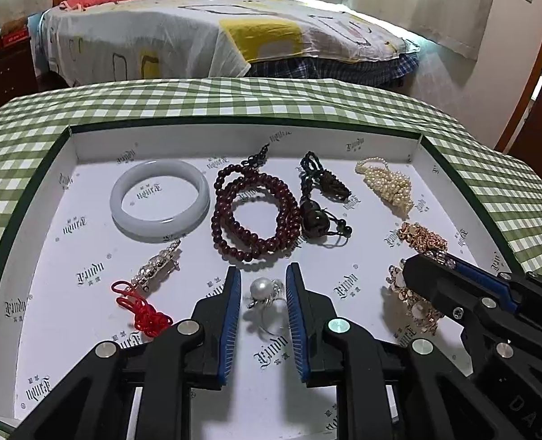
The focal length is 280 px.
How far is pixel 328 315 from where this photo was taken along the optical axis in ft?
0.292

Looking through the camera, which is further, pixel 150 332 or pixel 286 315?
pixel 286 315

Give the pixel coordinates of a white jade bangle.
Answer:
[160,206]

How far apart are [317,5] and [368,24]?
49.0 centimetres

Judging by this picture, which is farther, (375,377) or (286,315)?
(286,315)

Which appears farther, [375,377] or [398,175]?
[398,175]

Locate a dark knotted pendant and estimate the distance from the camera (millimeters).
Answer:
[315,221], 168 millimeters

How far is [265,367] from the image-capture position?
0.388 feet

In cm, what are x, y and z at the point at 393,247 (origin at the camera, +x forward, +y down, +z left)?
(18.1, 2.0, -8.7)

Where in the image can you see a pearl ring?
[265, 295]

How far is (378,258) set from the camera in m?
0.172

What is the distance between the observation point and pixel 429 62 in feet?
4.044

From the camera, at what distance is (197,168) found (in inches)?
7.48

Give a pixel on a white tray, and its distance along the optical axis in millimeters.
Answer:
(36, 228), 127 millimeters

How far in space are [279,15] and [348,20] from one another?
68.6cm

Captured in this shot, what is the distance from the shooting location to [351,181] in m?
0.222

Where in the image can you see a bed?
(215,31)

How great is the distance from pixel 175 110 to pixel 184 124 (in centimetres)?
9.6

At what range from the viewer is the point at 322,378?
67 millimetres

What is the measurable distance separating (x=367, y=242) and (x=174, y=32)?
1.710 ft

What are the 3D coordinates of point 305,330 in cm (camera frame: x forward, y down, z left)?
(8.1, 3.5, -1.1)

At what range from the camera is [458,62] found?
1114 mm

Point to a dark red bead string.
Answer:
[255,215]
